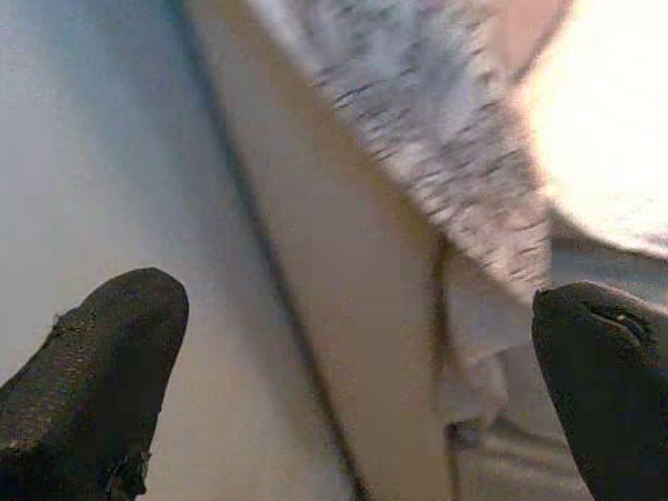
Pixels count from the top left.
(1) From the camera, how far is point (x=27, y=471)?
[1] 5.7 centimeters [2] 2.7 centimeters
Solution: 1
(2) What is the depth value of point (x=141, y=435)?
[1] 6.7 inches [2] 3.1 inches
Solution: 2
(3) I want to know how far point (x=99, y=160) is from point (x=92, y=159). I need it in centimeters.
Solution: 0.5 centimeters
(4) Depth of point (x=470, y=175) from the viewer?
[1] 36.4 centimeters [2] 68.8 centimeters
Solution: 1
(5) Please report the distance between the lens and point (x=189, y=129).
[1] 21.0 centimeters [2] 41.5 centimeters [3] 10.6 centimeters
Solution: 2
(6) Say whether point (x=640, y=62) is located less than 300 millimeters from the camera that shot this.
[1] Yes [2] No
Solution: 2
